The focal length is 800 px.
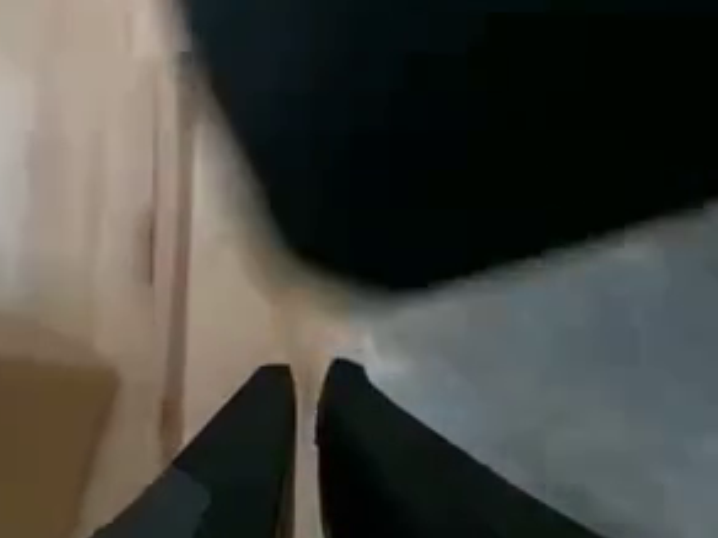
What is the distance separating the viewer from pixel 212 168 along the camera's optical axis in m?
0.305

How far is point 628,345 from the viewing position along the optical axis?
241mm

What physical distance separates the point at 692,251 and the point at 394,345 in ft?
0.298

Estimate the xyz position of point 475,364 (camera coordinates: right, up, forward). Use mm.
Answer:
(35, -30, 256)

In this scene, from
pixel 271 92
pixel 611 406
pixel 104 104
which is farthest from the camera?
pixel 104 104

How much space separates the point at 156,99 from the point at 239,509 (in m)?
0.281

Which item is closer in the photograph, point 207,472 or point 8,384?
point 207,472

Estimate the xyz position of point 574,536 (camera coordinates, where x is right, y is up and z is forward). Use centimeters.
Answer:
(1.7, -2.1, 6.6)

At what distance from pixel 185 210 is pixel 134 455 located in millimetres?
97

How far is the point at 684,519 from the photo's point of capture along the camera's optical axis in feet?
0.751

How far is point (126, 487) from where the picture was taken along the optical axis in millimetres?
295

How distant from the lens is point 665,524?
23.1 centimetres

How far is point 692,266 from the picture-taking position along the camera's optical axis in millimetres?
238

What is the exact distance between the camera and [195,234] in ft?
0.992

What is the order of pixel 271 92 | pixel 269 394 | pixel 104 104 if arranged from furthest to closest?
pixel 104 104 → pixel 269 394 → pixel 271 92

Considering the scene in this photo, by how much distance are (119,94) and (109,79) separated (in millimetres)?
10

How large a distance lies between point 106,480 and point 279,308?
9.7 centimetres

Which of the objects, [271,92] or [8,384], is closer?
[271,92]

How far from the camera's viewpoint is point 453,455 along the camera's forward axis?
0.080 m

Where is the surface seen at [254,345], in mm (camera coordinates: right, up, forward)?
(-38, -27, 285)

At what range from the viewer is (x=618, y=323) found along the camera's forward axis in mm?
243

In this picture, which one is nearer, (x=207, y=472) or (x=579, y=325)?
(x=207, y=472)

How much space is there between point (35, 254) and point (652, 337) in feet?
0.795
